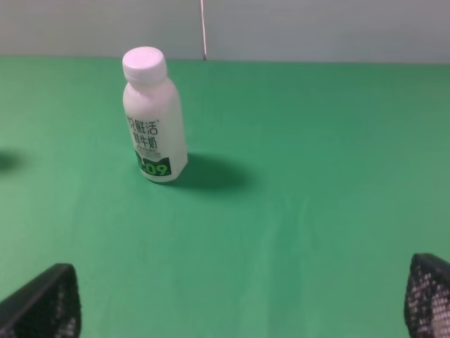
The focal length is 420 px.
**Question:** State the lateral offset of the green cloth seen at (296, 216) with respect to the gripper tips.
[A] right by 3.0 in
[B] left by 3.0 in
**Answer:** A

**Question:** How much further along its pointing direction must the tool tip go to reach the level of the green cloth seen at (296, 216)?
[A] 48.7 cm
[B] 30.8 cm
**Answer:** B

